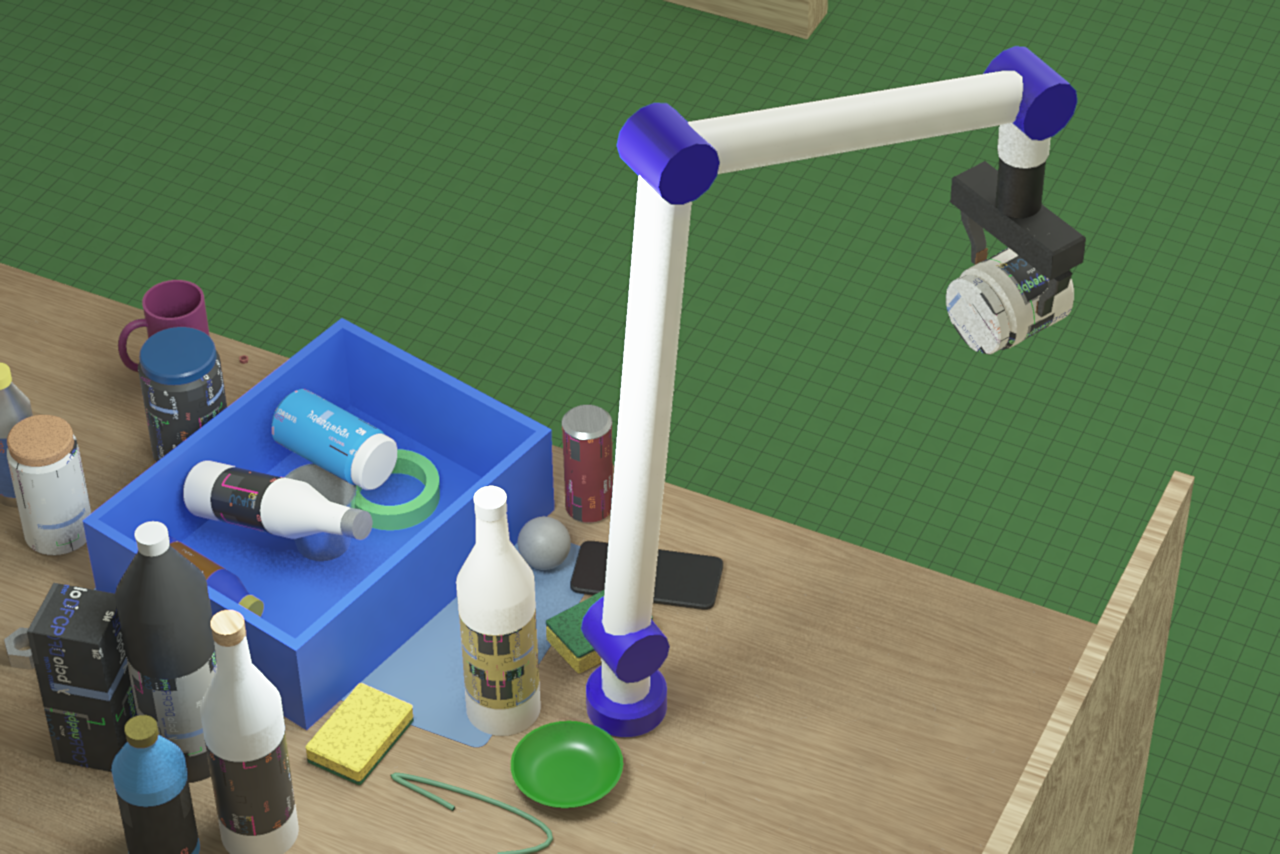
Camera-to-jar near 334,439 range?
=> 3.09 m
depth of the bottle near 168,642
=> 2.79 m
What's farther from the viewpoint: the spot at pixel 655,259 or the spot at pixel 279,605?
=> the spot at pixel 279,605
How far away does the box near 82,675 sit from the point where this was shot?
=> 2.85 m
